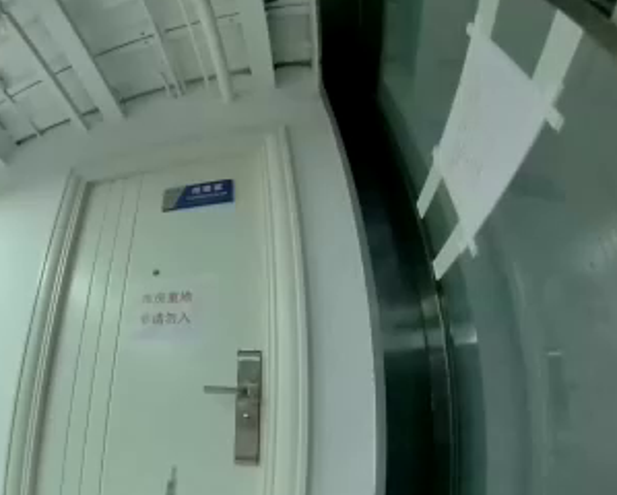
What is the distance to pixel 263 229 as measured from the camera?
3.759 ft

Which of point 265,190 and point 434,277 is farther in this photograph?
point 265,190

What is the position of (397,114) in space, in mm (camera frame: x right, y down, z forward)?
(289, -414, 1059)

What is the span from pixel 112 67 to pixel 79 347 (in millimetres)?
1499

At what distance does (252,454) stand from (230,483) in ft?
0.36

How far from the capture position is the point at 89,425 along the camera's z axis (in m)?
0.72

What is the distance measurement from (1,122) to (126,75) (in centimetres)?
93.9

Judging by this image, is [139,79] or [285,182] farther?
[139,79]

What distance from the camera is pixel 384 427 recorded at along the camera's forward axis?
28.70 inches

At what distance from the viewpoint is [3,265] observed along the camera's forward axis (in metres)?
1.01

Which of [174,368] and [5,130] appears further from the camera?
[5,130]

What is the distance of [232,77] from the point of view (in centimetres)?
168.9

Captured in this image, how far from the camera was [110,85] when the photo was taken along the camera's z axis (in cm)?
150.8

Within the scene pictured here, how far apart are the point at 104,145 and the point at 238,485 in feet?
5.50

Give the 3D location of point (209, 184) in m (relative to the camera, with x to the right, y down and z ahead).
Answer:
(-0.382, -0.268, 1.268)

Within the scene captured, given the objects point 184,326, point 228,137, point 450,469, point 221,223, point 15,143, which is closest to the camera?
point 450,469

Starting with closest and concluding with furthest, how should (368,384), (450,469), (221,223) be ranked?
(450,469)
(368,384)
(221,223)

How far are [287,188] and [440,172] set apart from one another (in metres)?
0.54

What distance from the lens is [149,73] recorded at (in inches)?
60.85

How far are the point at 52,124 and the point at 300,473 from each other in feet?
7.54

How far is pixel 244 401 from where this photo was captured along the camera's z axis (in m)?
0.81

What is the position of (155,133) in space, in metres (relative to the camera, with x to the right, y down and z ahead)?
(-0.691, -0.604, 1.445)

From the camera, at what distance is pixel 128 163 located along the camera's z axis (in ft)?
4.34
